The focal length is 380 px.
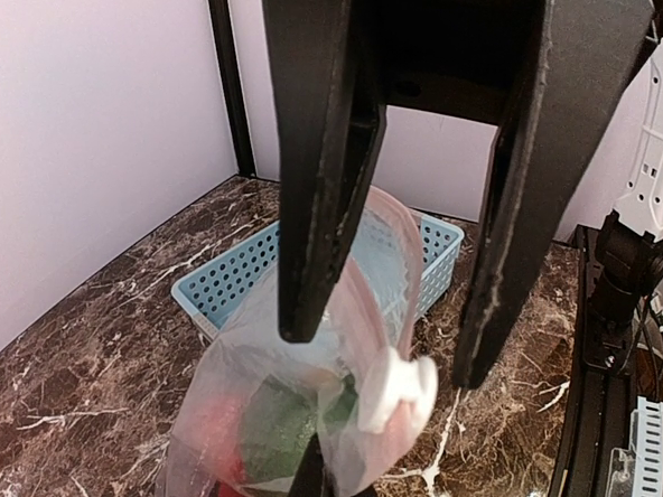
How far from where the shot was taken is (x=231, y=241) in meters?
0.623

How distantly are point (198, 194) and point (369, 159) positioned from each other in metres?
0.766

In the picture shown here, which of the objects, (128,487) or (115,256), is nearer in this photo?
(128,487)

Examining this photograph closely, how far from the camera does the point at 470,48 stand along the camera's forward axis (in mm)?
79

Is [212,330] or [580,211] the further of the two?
[580,211]

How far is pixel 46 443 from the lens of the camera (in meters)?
0.318

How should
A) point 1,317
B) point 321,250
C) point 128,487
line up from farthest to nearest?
point 1,317, point 128,487, point 321,250

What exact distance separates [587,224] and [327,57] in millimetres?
691

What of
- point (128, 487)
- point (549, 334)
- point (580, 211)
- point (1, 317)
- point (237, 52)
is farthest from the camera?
point (237, 52)

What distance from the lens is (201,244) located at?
623 millimetres

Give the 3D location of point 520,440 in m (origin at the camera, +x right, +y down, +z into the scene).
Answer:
(0.182, 0.184, 0.307)

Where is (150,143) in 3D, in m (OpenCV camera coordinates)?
(-0.341, -0.197, 0.652)

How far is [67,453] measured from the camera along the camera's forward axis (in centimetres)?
31.2

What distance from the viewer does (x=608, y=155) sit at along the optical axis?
19.68 inches

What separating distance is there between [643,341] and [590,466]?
0.626 feet

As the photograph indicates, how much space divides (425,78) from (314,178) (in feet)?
0.191

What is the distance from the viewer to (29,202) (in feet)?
1.535

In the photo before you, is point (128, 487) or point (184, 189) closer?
point (128, 487)

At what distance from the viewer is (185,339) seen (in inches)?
17.79

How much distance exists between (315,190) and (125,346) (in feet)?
1.598

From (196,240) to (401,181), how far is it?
0.391 meters

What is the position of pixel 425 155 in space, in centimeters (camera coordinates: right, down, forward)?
(16.8, -16.7, 66.3)

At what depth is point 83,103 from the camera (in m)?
0.509
